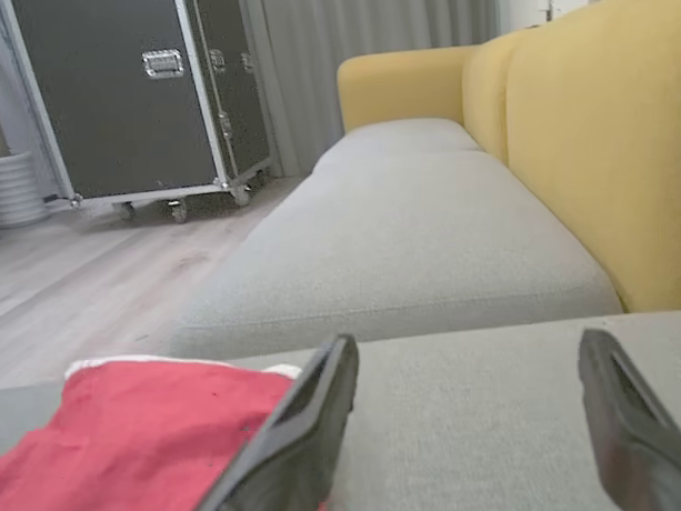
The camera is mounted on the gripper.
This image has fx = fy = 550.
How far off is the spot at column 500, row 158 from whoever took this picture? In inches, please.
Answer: about 63.8 in
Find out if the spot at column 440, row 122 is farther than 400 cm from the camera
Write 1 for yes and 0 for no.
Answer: 0
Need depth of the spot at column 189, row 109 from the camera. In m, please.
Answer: about 2.605 m
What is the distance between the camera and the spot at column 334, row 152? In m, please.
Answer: about 1.975 m
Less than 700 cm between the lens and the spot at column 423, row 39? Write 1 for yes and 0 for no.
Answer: 1
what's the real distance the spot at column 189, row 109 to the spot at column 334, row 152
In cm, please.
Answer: about 92.0 cm
